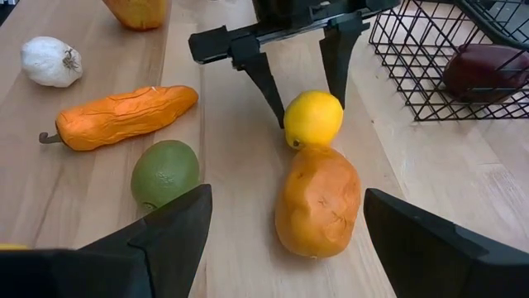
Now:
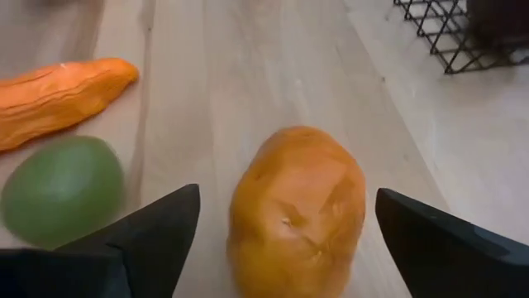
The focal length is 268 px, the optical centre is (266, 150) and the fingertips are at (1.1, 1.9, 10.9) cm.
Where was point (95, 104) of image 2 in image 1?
[170, 118]
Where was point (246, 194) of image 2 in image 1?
[293, 186]
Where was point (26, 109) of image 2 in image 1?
[130, 117]
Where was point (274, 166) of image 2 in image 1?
[310, 170]
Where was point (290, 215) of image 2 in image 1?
[322, 198]
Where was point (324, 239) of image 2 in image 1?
[341, 212]
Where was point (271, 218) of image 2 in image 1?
[311, 199]
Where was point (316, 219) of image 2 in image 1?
[336, 201]
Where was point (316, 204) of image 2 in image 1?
[336, 193]
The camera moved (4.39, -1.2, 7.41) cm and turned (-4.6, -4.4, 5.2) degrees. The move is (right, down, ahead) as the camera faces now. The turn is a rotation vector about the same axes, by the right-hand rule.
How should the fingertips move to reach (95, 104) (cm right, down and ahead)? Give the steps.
Same point in image 1: (170, 118)
Lens distortion: small
Without the rotation = (170, 118) rotated by (4.6, 4.4, -5.2) degrees = (188, 105)
Shift in x = 188 - 95 = 93 px
Pixels from centre = 188 - 266 = -78 px
Depth = (focal length · move right - pixels from centre · move ahead) / shift = (268 · 4.39 - (-78) · 7.41) / 93 = (1176.52 - (-577.98)) / 93 = 1754.5 / 93 = 18.9 cm
Right of the camera = (x - centre x) · depth / focal length = (95 - 266) · 18.9 / 268 = -12.1 cm
Down from the camera = (y - centre y) · depth / focal length = (104 - 150) · 18.9 / 268 = -3.2 cm
From the fingertips = (right, down, depth) - fingertips = (-12.1, -3.2, 18.9) - (1.1, 1.9, 10.9) = (-13.2, -5.1, 8.0) cm
Between the fingers? no
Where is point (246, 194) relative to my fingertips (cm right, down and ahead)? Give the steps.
Same point in image 1: (293, 186)
Lens distortion: small
Without the rotation = (293, 186) rotated by (4.6, 4.4, -5.2) degrees = (316, 161)
Shift in x = 316 - 246 = 70 px
Pixels from centre = 316 - 266 = 50 px
Depth = (focal length · move right - pixels from centre · move ahead) / shift = (268 · 4.39 - 50 · 7.41) / 70 = (1176.52 - 370.5) / 70 = 806.02 / 70 = 11.5 cm
Right of the camera = (x - centre x) · depth / focal length = (246 - 266) · 11.5 / 268 = -0.9 cm
Down from the camera = (y - centre y) · depth / focal length = (194 - 150) · 11.5 / 268 = 1.9 cm
From the fingertips = (right, down, depth) - fingertips = (-0.9, 1.9, 11.5) - (1.1, 1.9, 10.9) = (-2.0, 0.0, 0.6) cm
Between the fingers? maybe
